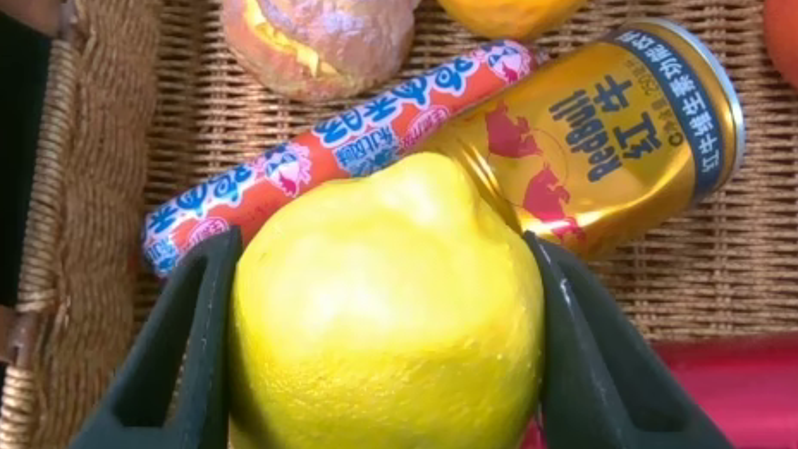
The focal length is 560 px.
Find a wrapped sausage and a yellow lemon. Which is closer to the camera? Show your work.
Wrapped sausage: pixel (341, 145), depth ≈ 20.5 cm
Yellow lemon: pixel (382, 351), depth ≈ 9.5 cm
Comparison: 9.5 < 20.5
Closer: yellow lemon
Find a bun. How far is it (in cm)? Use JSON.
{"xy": [319, 26], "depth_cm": 20.0}
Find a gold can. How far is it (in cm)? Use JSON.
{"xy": [616, 136], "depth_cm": 16.2}
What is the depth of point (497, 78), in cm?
20.2
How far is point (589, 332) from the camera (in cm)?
10.1
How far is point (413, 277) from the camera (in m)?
0.098
